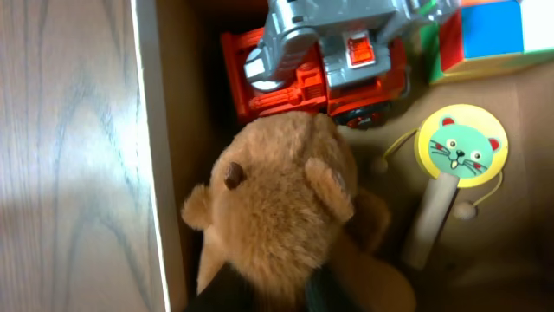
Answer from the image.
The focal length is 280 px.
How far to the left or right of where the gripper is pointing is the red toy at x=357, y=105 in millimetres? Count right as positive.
40

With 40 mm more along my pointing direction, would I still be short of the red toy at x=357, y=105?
Yes

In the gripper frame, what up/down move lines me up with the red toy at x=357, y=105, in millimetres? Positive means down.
-36

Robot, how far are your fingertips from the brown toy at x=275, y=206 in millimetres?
28

